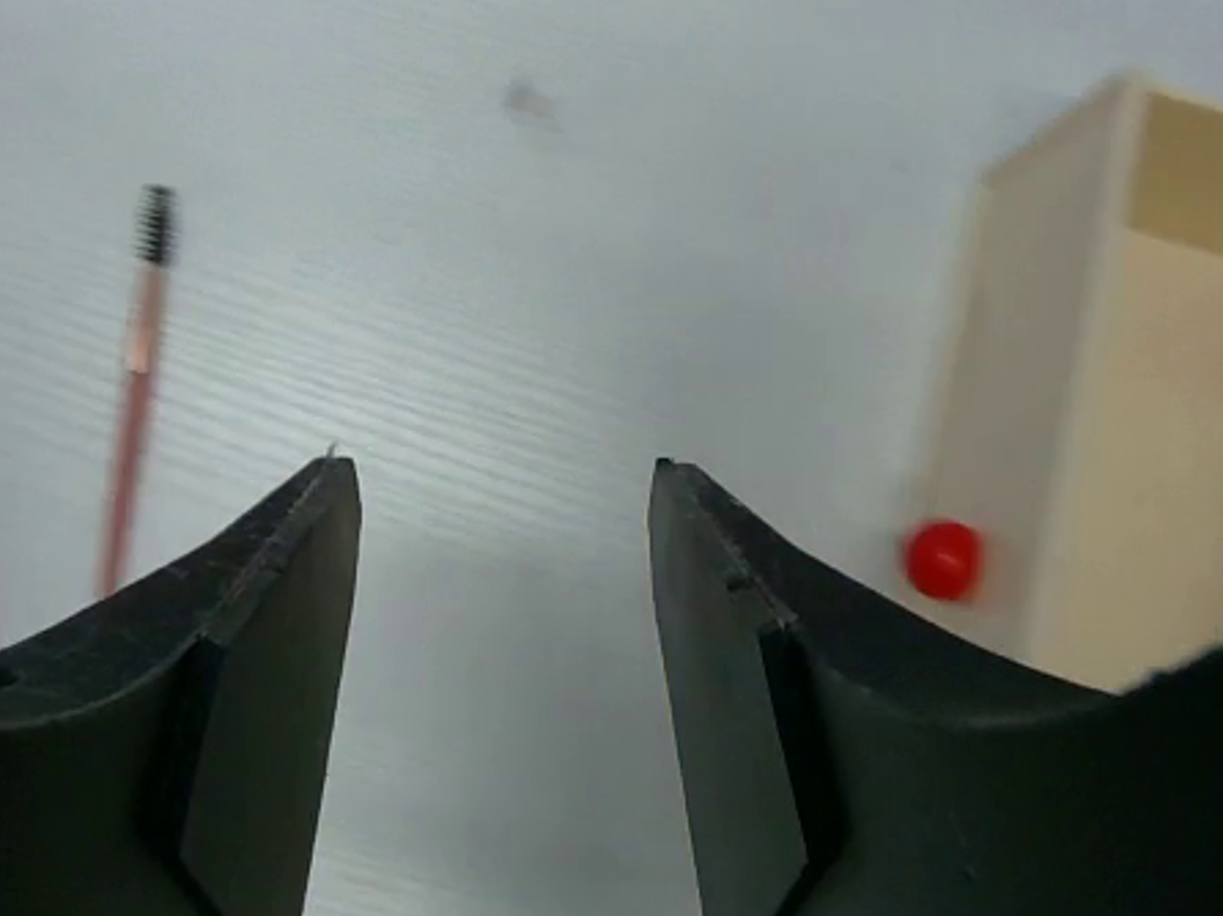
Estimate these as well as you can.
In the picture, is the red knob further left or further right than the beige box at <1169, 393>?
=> Left
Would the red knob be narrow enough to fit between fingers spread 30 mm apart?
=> Yep
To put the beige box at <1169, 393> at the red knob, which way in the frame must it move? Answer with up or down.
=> Down
